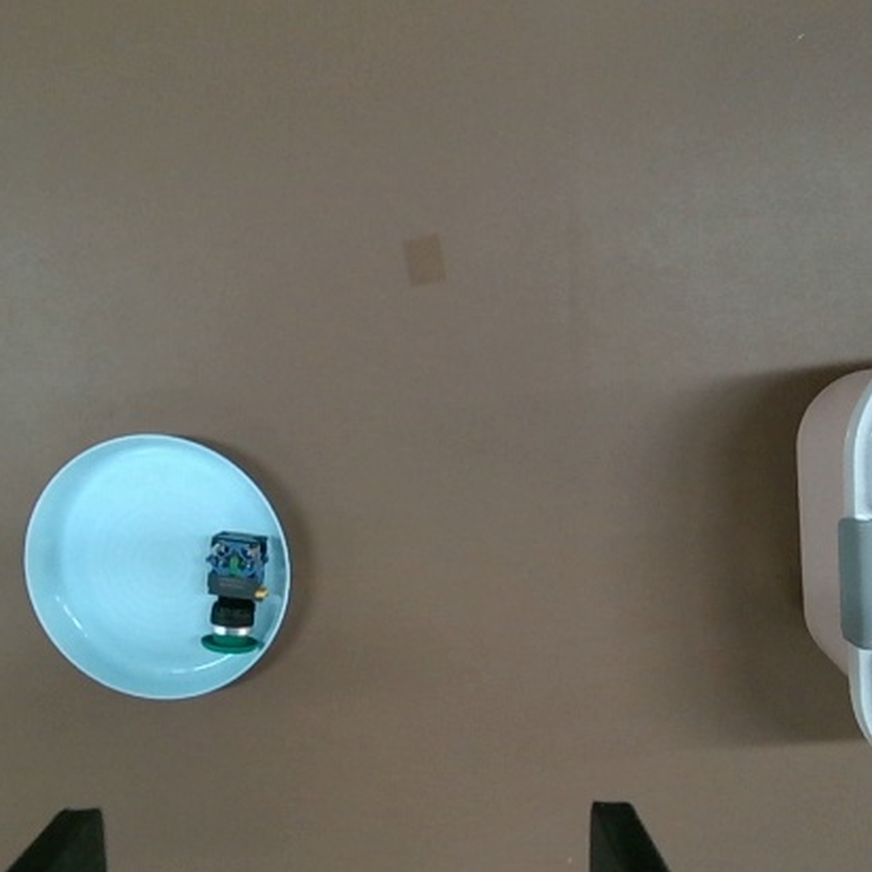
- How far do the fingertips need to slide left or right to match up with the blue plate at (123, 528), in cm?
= left by 18.5
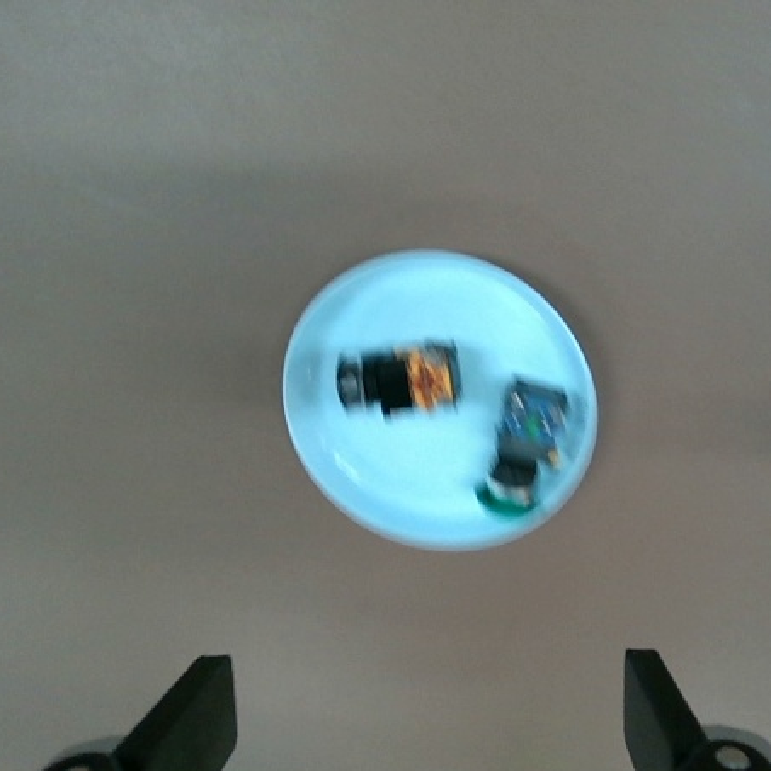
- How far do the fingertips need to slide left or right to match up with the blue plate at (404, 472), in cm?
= left by 3.5
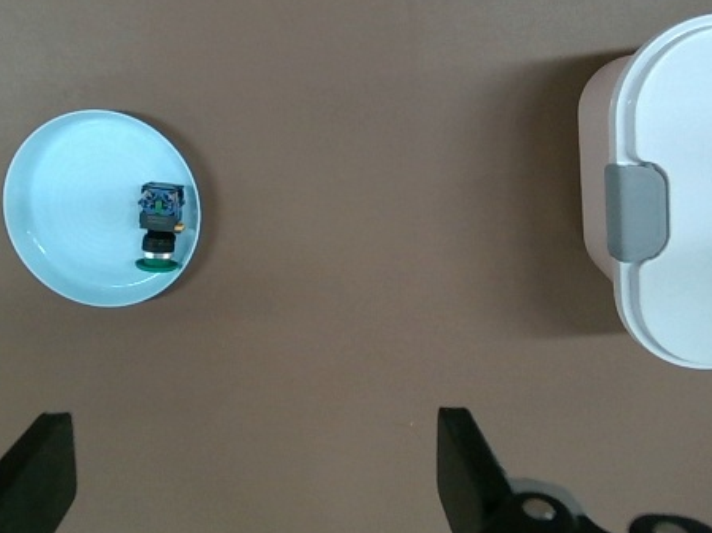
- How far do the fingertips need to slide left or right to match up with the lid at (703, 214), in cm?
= right by 26.9
